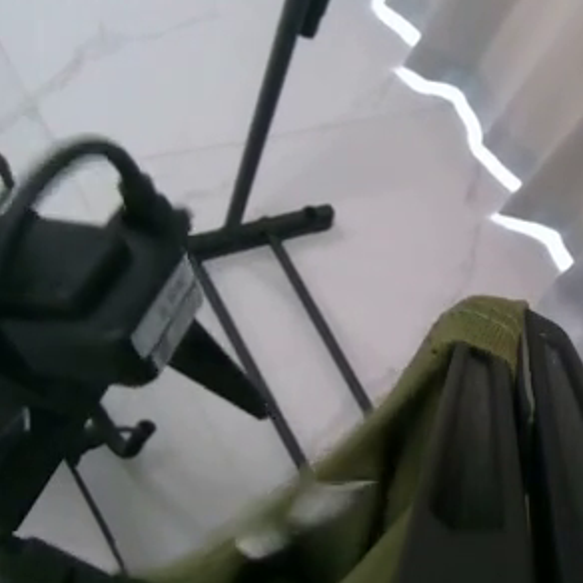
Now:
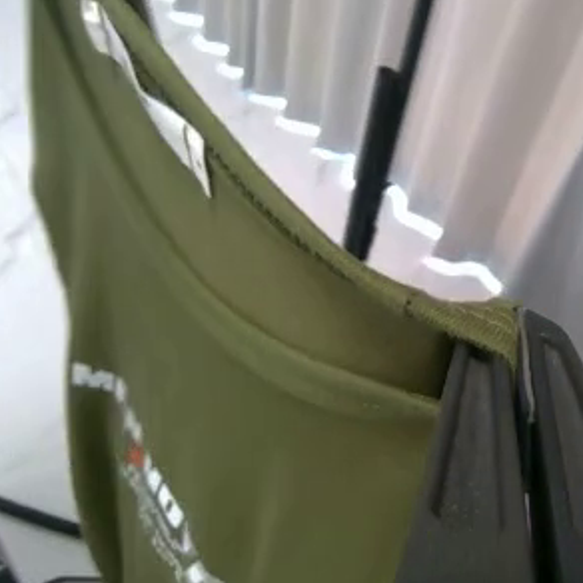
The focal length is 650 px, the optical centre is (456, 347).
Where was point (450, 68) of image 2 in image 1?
out of view
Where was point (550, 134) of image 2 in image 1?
out of view
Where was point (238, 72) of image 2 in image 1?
out of view
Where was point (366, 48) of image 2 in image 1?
out of view
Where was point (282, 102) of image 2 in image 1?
out of view
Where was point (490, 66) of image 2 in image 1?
out of view
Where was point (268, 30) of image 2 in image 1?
out of view
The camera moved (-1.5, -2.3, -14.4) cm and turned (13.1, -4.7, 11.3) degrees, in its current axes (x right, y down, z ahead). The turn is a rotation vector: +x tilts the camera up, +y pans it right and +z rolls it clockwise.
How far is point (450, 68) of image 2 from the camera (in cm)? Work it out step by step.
In image 1: out of view, so can't triangulate
Depth ~ 155.9 cm
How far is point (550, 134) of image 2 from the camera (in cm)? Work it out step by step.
In image 1: out of view, so can't triangulate
Depth ~ 145.8 cm
